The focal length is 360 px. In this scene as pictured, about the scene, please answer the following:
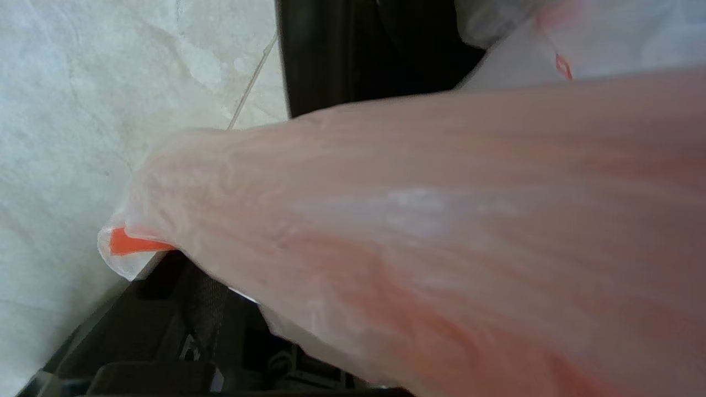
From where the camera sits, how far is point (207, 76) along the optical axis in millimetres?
340

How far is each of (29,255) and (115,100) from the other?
0.280 metres

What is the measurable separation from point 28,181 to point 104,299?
0.694 ft

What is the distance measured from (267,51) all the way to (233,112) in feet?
0.238

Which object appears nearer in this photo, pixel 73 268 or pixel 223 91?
pixel 223 91

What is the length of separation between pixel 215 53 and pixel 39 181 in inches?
10.35

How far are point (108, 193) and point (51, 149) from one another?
68 millimetres

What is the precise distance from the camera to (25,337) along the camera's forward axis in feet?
1.899

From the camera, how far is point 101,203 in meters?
0.421

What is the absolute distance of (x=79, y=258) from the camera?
0.474 m

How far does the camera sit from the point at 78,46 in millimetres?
322

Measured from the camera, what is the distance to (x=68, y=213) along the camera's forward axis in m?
0.429

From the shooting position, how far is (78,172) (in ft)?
1.298

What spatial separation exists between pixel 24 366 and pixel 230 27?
0.714 m

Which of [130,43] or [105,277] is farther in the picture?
[105,277]

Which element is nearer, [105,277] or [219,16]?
[219,16]

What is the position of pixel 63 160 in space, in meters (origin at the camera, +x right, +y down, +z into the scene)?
(-0.313, -0.046, 0.386)

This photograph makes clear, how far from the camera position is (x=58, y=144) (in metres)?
0.375

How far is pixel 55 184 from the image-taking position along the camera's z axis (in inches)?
15.91

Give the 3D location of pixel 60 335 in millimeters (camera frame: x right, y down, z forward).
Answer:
(-475, 218, 579)

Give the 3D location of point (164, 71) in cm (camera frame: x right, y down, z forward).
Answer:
(-17.8, -12.3, 33.7)
